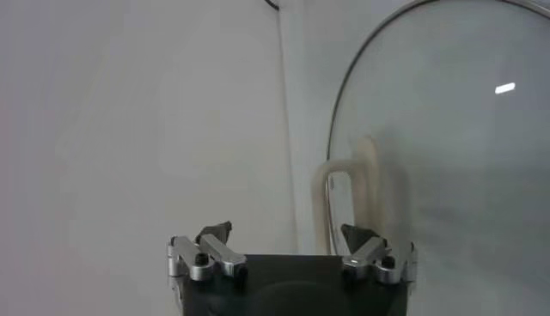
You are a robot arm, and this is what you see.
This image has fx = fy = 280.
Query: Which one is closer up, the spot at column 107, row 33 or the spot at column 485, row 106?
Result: spot at column 485, row 106
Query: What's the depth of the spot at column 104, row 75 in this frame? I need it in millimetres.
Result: 499
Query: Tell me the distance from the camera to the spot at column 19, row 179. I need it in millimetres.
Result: 475
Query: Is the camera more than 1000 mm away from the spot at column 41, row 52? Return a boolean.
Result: False
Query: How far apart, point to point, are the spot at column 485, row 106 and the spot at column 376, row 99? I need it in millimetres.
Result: 95
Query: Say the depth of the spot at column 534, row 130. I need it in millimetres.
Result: 125
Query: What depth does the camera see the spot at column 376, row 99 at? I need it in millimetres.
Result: 235
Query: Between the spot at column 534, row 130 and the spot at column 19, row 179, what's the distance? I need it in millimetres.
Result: 655
